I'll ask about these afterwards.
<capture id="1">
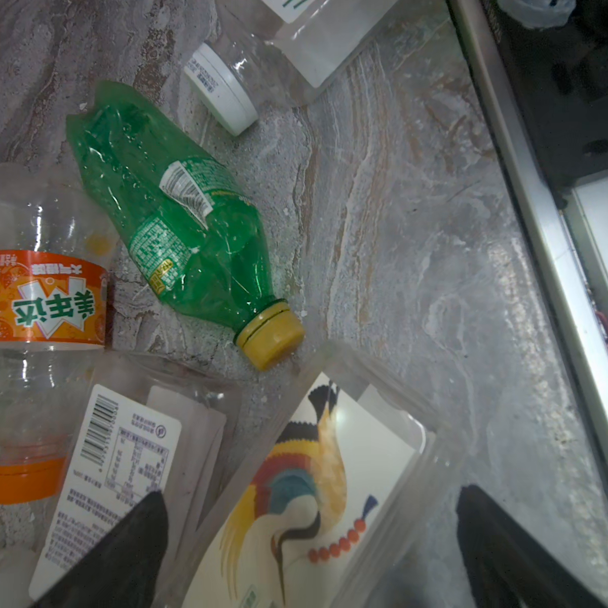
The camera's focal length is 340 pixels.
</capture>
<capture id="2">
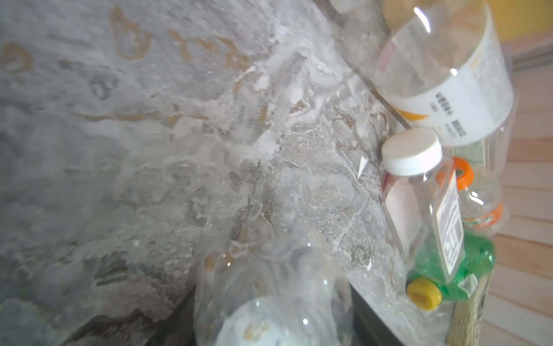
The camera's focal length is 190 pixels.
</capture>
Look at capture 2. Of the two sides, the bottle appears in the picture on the right.
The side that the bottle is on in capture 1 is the left.
